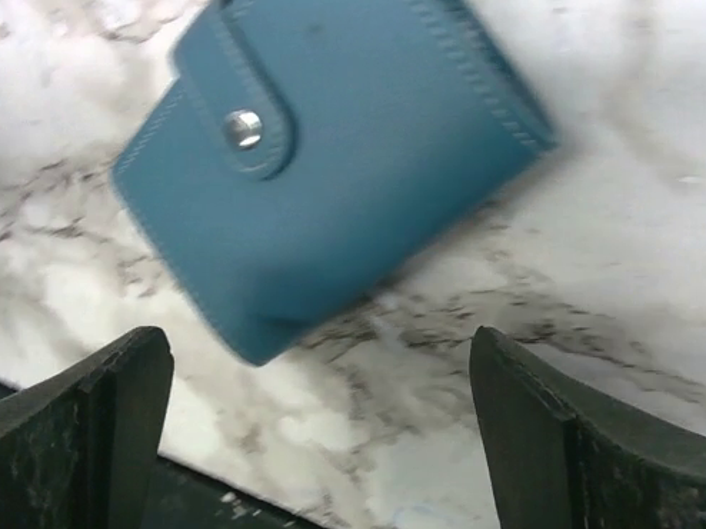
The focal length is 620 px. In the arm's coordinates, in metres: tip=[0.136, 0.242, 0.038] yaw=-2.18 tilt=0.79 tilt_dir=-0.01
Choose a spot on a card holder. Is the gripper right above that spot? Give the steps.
Card holder: pixel (346, 120)
Spot straight below the gripper: (370, 310)
Error right in the picture ≈ 0.006 m (measured in the arm's xy plane; from this camera angle, the point appears left of the landing spot)
Error up in the picture ≈ 0.051 m
Picture right, in the arm's axes = (cos(yaw), sin(yaw)) = (cos(-2.18), sin(-2.18)) = (-0.572, -0.820)
Picture up, in the arm's axes = (-sin(yaw), cos(yaw)) = (0.820, -0.572)
Move = error right × picture right + error up × picture up = 0.006 × (-0.572, -0.820) + 0.051 × (0.820, -0.572) = (0.038, -0.034) m
Goal = tip + move = (0.136, 0.242) + (0.038, -0.034) = (0.174, 0.208) m
Distance to move = √(0.038² + (-0.034)²) = 0.051 m
Lined up (within 0.02 m)? 0.051 ≥ 0.02, so no
